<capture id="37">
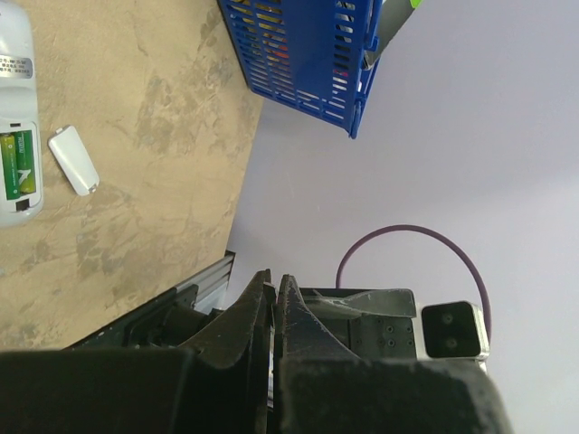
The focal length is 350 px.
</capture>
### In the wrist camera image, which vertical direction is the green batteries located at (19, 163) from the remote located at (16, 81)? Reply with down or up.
down

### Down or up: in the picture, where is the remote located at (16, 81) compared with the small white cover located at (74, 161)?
up

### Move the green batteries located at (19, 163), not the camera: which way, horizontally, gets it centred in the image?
right

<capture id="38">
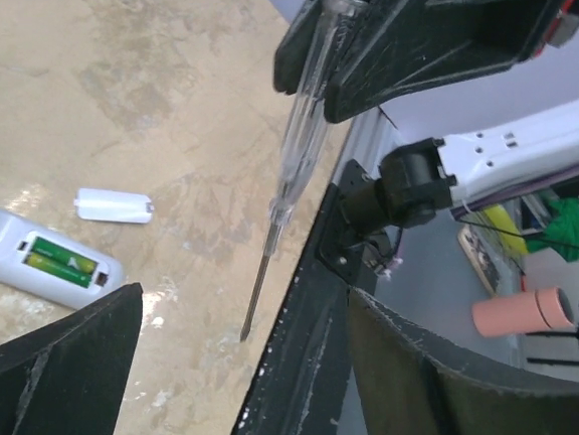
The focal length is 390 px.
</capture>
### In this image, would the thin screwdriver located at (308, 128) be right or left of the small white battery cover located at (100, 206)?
right

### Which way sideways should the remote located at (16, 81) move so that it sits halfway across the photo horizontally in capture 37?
right

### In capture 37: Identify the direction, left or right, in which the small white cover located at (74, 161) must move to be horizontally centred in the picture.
right

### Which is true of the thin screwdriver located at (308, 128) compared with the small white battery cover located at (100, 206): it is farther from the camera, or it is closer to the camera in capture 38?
closer

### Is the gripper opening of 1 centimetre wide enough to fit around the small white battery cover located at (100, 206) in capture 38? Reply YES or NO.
NO.

